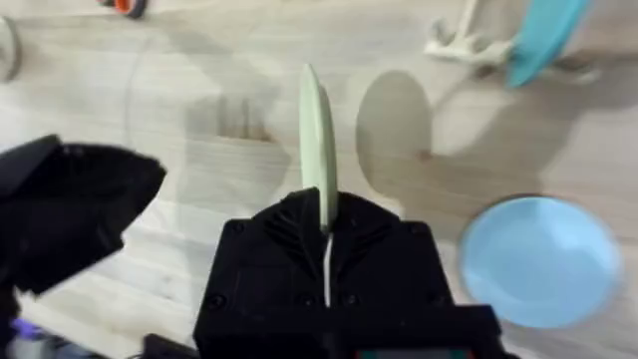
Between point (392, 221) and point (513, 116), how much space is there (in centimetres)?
20.9

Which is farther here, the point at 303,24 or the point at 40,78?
the point at 40,78

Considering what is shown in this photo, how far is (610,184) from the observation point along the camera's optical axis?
0.28 meters

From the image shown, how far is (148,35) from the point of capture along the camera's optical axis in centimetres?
44.6

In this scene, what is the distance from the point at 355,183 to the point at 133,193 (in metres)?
0.20

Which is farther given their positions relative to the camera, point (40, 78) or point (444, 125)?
point (40, 78)

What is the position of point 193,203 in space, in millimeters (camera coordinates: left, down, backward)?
(161, 37, -455)

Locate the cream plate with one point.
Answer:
[318, 135]

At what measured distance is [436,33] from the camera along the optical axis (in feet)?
1.03

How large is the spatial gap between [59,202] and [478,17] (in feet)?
1.08

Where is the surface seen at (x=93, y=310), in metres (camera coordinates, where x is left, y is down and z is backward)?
(0.354, 0.210, -0.561)

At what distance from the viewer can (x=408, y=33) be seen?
32.6 centimetres

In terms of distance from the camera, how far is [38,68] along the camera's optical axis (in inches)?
21.20

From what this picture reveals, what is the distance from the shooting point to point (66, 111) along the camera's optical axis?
1.725ft

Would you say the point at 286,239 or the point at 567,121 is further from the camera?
the point at 567,121

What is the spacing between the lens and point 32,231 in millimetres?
194

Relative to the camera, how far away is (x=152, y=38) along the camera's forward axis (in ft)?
1.46

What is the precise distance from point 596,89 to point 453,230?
6.25 inches
